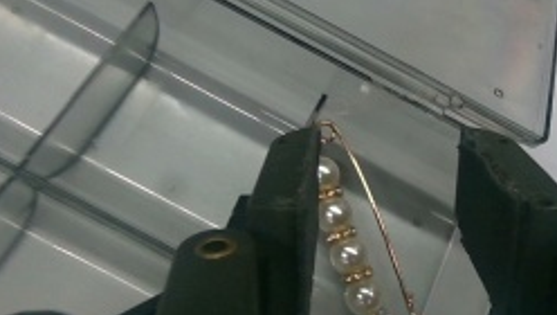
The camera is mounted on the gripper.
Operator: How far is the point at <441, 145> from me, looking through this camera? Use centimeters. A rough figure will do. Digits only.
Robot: 14
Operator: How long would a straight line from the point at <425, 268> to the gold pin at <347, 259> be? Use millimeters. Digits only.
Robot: 28
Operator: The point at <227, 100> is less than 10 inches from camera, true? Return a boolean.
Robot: true
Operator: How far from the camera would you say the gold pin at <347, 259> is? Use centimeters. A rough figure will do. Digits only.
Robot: 15
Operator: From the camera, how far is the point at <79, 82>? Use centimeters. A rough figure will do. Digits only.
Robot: 17
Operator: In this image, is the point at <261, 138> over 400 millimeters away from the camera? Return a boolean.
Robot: false
